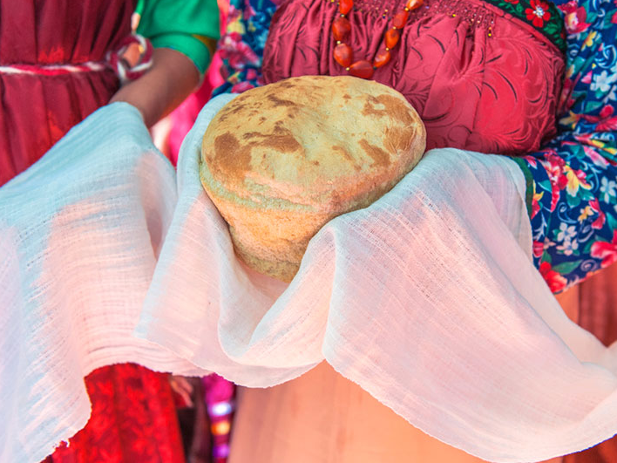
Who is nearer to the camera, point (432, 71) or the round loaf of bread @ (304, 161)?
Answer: round loaf of bread @ (304, 161)
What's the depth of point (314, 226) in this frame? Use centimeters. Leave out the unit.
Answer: 80.1
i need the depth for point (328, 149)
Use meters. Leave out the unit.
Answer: 0.791
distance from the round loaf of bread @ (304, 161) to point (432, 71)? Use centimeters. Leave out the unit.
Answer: 25.5
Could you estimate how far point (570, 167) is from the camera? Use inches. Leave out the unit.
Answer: 39.2
